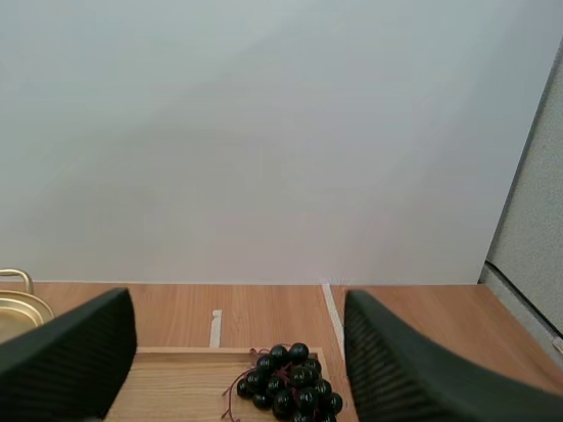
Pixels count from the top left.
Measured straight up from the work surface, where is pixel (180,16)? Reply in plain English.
It's 36.6 cm up.
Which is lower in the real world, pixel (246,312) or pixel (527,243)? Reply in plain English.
Pixel (246,312) is lower.
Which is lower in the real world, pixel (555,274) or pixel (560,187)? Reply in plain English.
It's pixel (555,274).
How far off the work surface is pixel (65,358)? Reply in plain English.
It's 31.0 cm up.
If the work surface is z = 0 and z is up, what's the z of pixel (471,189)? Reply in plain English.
It's 16.6 cm up.
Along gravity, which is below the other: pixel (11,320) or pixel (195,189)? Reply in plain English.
It's pixel (11,320).
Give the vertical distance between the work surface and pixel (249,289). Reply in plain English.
Its height is 0.0 cm.
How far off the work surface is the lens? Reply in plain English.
The camera is at 37.9 cm.
